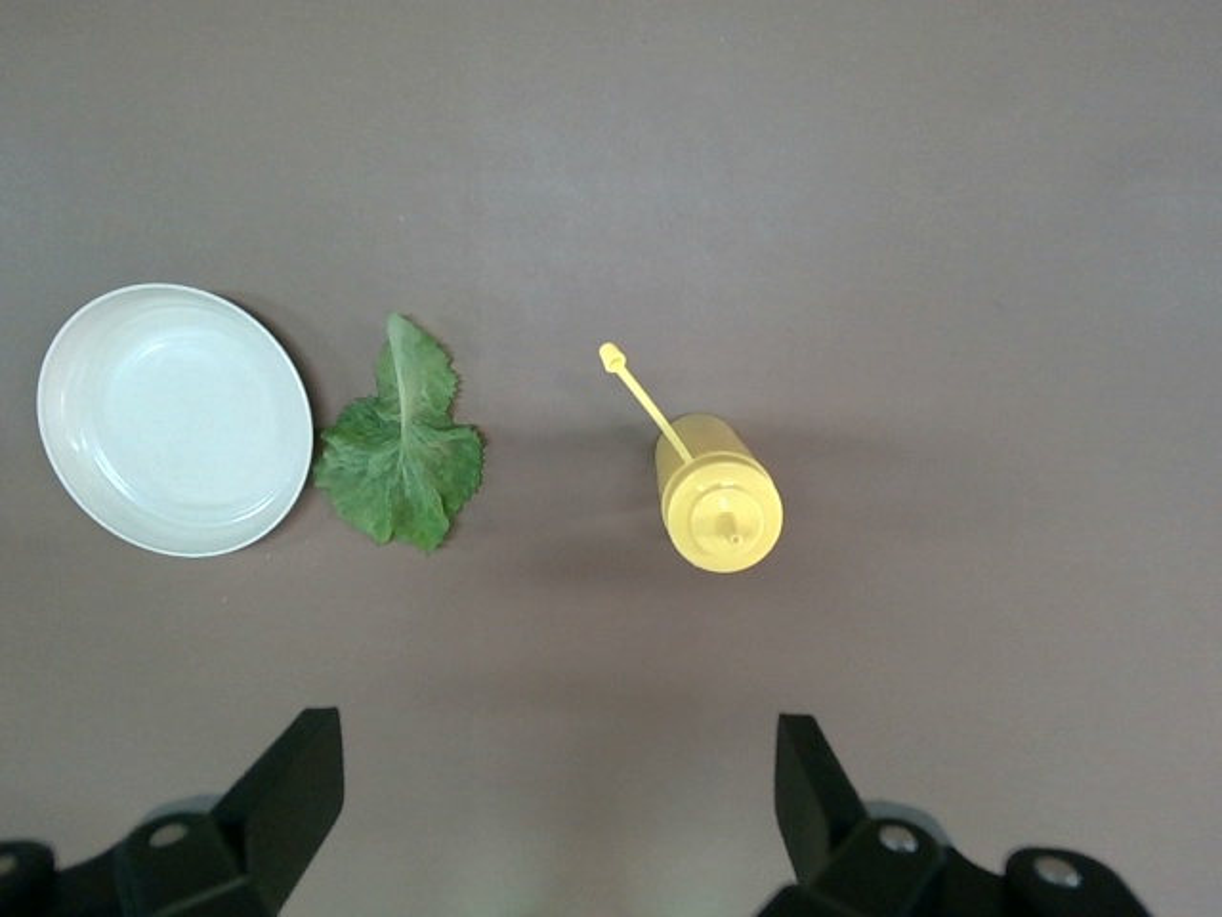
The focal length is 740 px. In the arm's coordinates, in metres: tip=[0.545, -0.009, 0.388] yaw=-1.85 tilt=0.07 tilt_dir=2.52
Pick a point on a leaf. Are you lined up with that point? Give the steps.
Leaf: pixel (396, 469)
Going straight down, the gripper lands at: (608, 444)
Gap right in the picture ~ -0.154 m
Gap up in the picture ~ -0.013 m
Picture right, in the arm's axes = (cos(yaw), sin(yaw)) = (cos(-1.85), sin(-1.85)) = (-0.276, -0.961)
Picture up, in the arm's axes = (-sin(yaw), cos(yaw)) = (0.961, -0.276)
Move = gap right * picture right + gap up * picture up = -0.154 * (-0.276, -0.961) + (-0.013) * (0.961, -0.276) = (0.030, 0.152) m
New position = tip + move = (0.545, -0.009) + (0.030, 0.152) = (0.575, 0.143) m
Length of the move = sqrt(0.030**2 + 0.152**2) = 0.155 m
Lined up (within 0.02 m)? 0.155 >= 0.02, so no
